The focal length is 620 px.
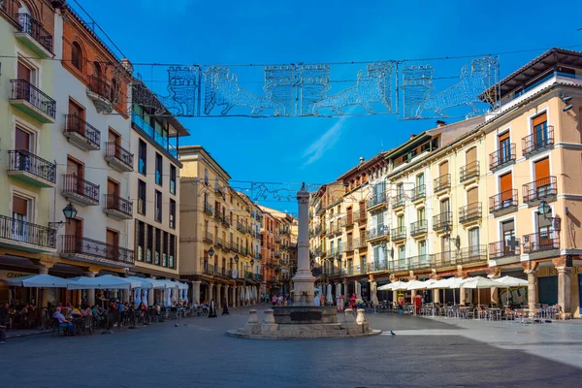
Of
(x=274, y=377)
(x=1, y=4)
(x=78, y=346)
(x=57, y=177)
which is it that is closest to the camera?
(x=274, y=377)

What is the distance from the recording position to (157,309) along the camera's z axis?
113 feet

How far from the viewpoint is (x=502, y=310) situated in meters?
35.0

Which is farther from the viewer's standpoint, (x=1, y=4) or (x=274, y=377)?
(x=1, y=4)

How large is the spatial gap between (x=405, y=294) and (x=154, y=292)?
73.0 ft

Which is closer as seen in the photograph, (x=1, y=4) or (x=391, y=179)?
(x=1, y=4)

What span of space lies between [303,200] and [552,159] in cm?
1562

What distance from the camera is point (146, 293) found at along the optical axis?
132 ft

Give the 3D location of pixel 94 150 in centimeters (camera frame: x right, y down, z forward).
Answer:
(-1058, -233, 3316)

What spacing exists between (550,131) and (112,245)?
82.3 ft

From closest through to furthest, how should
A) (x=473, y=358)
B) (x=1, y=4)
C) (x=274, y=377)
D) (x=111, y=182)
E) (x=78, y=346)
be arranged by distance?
(x=274, y=377) → (x=473, y=358) → (x=78, y=346) → (x=1, y=4) → (x=111, y=182)

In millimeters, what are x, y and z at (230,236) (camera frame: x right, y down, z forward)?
(-6754, 4701, 68562)

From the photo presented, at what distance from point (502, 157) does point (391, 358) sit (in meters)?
27.1

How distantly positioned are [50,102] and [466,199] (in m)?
28.3

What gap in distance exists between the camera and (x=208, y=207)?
57.0 meters

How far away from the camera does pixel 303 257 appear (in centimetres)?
2541

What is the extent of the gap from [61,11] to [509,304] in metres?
29.7

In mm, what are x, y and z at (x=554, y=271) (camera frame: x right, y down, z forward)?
(14643, 4288, 34219)

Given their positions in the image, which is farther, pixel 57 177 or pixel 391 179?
pixel 391 179

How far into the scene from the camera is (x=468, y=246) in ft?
139

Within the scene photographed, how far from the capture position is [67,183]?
29.5 m

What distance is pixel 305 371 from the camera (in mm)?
12242

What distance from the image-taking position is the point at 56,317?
22.5 meters
